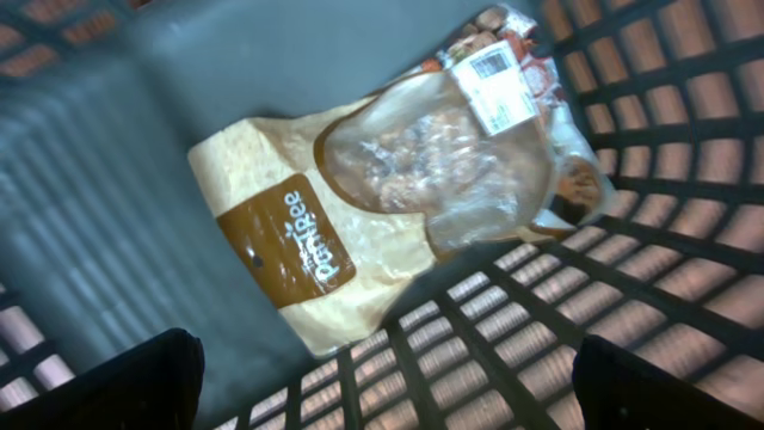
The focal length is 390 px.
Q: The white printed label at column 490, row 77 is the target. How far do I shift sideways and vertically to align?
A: Right: 6 centimeters, up: 5 centimeters.
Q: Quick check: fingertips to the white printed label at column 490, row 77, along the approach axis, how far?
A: 16 centimeters.
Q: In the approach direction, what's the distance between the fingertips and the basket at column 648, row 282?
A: 7 centimeters.
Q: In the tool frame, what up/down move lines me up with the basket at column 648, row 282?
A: Down: 3 centimeters.
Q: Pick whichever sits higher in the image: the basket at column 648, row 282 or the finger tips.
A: The basket at column 648, row 282.
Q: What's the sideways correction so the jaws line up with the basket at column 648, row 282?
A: Right: 12 centimeters.
